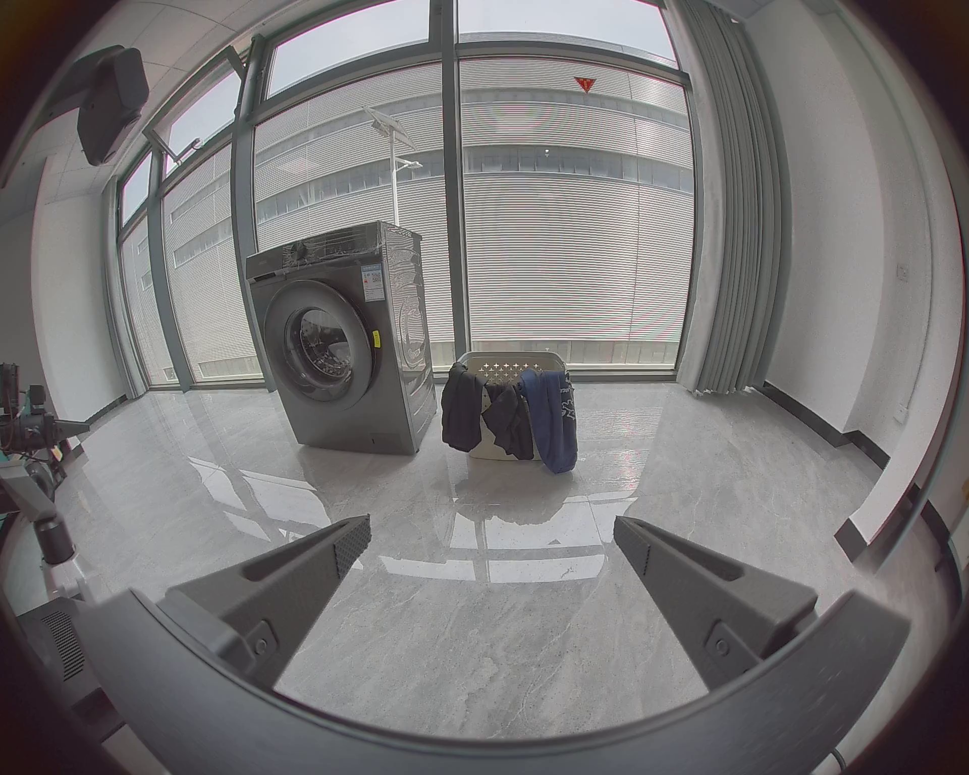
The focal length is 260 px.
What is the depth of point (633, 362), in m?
1.63
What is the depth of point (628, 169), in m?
1.12
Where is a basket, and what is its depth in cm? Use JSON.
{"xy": [496, 367], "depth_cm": 106.6}
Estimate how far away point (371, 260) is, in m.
0.69
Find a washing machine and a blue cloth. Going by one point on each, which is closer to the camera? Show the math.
Washing machine: pixel (338, 299), depth ≈ 71.2 cm
Blue cloth: pixel (546, 391), depth ≈ 78.6 cm
Comparison: 71.2 < 78.6
Closer: washing machine
